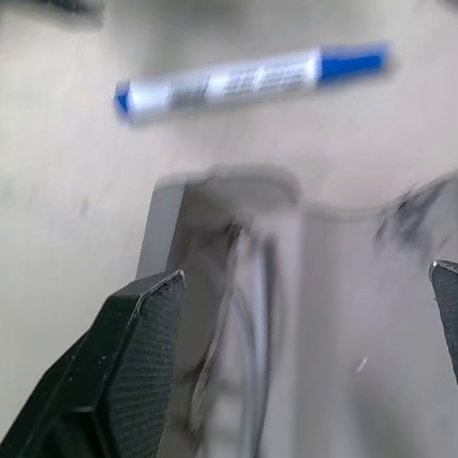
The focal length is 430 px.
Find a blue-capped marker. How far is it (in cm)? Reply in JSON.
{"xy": [141, 101], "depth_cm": 19.5}
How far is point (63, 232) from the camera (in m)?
0.184
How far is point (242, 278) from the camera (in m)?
0.159
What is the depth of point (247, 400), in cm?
14.5
